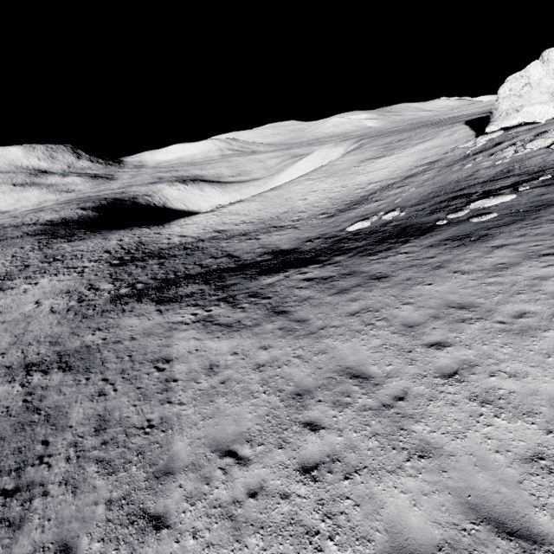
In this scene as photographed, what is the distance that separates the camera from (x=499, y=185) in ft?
59.8

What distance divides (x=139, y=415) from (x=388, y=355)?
344 inches

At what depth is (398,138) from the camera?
55406 mm

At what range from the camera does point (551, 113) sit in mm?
27250

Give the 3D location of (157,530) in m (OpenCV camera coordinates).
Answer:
(-2.72, 5.75, 6.29)

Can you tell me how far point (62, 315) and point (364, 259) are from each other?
23.3m

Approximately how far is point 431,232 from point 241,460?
14.3 m

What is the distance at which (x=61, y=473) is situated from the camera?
28.0 feet

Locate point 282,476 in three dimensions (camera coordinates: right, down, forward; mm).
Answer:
(129, 4589, 6371)

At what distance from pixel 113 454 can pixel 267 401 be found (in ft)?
16.7

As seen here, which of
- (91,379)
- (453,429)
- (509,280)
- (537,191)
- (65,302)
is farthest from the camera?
(65,302)

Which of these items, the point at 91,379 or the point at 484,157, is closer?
the point at 91,379

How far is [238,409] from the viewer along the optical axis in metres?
8.57

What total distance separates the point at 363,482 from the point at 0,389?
17.8 meters

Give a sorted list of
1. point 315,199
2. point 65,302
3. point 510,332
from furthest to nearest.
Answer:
point 315,199, point 65,302, point 510,332

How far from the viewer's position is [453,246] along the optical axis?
494 inches

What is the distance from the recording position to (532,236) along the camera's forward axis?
35.2 ft

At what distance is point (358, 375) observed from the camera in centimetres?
813

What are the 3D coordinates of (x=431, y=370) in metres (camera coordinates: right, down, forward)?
(4.11, 2.47, 7.37)

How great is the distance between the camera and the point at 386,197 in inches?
1153

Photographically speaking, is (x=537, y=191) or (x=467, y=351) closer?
(x=467, y=351)

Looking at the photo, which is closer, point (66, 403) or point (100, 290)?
point (66, 403)

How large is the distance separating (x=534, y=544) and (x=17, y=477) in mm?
13260
